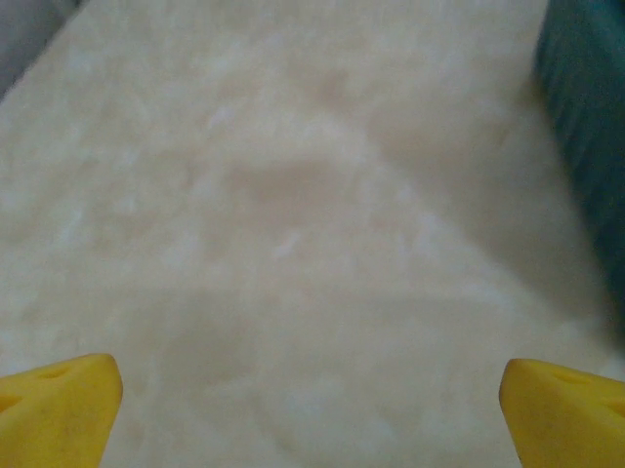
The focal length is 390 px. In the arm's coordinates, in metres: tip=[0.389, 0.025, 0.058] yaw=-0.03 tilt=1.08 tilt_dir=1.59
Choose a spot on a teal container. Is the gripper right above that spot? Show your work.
Teal container: pixel (580, 51)
Where the gripper would land: (321, 415)
Offset right in the picture ~ 0.106 m
Offset up in the picture ~ 0.120 m
Picture right, in the arm's axes = (cos(yaw), sin(yaw)) = (cos(-0.03), sin(-0.03)) = (1.000, -0.030)
Picture up, in the arm's axes = (-sin(yaw), cos(yaw)) = (0.030, 1.000)
Move = offset right * picture right + offset up * picture up = 0.106 * (1.000, -0.030) + 0.120 * (0.030, 1.000) = (0.110, 0.117) m
New position = tip + move = (0.389, 0.025) + (0.110, 0.117) = (0.499, 0.142) m
Length of the move = sqrt(0.110**2 + 0.117**2) = 0.161 m
Lined up (within 0.02 m)? 0.161 >= 0.02, so no
